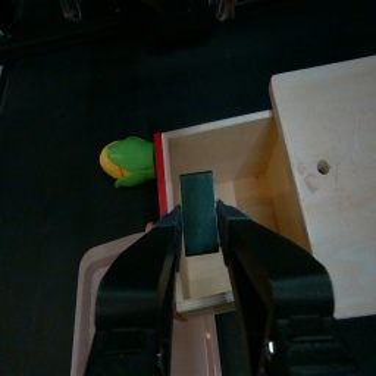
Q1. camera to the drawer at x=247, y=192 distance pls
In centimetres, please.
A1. about 24.9 cm

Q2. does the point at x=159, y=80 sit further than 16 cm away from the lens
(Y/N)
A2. Y

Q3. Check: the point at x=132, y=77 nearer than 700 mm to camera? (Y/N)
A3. Y

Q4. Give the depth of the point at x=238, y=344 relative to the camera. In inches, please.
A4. about 8.8 in

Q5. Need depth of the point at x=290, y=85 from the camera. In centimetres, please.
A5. about 18.0 cm

